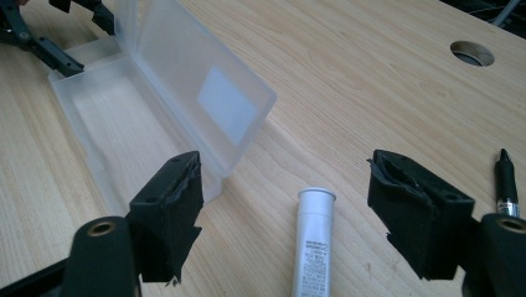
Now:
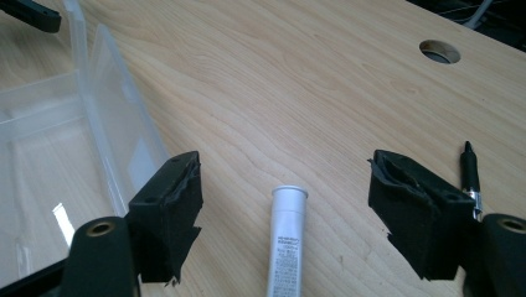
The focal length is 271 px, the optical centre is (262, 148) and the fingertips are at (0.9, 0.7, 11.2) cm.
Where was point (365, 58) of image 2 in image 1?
[393, 58]
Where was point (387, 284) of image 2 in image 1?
[417, 295]
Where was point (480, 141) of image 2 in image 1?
[517, 149]
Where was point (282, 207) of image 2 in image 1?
[309, 210]
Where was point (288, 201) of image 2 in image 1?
[316, 203]
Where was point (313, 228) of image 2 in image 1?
[339, 232]
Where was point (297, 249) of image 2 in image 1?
[325, 254]
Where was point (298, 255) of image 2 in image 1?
[326, 261]
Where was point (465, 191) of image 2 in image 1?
[501, 201]
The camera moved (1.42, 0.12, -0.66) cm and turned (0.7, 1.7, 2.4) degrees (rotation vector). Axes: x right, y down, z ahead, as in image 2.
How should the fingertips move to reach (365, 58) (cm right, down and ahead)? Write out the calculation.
In image 1: (393, 58)
Lens distortion: small
With the camera's turn undone = (393, 58) rotated by (-0.7, -1.7, -2.4) degrees = (379, 58)
Parallax in x = 379 - 365 = 14 px
Pixels from centre = 379 - 262 = 117 px
Depth = (focal length * move right - pixels from centre * move ahead) / parallax = (271 * 1.42 - 117 * (-0.66)) / 14 = (384.82 - (-77.22)) / 14 = 462.04 / 14 = 33.0 cm
Right of the camera = (x - centre x) * depth / focal length = (365 - 262) * 33.0 / 271 = 12.5 cm
Down from the camera = (y - centre y) * depth / focal length = (58 - 148) * 33.0 / 271 = -11.0 cm
Offset = (right, down, depth) - fingertips = (12.5, -11.0, 33.0) - (0.9, 0.7, 11.2) = (11.6, -11.7, 21.8) cm
Between the fingers? no
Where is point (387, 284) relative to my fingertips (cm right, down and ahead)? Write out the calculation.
In image 1: (417, 295)
Lens distortion: small
With the camera's turn undone = (417, 295) rotated by (-0.7, -1.7, -2.4) degrees = (413, 290)
Parallax in x = 413 - 387 = 26 px
Pixels from centre = 413 - 262 = 151 px
Depth = (focal length * move right - pixels from centre * move ahead) / parallax = (271 * 1.42 - 151 * (-0.66)) / 26 = (384.82 - (-99.66)) / 26 = 484.48 / 26 = 18.6 cm
Right of the camera = (x - centre x) * depth / focal length = (387 - 262) * 18.6 / 271 = 8.6 cm
Down from the camera = (y - centre y) * depth / focal length = (284 - 148) * 18.6 / 271 = 9.3 cm
Offset = (right, down, depth) - fingertips = (8.6, 9.3, 18.6) - (0.9, 0.7, 11.2) = (7.7, 8.6, 7.4) cm
Between the fingers? no
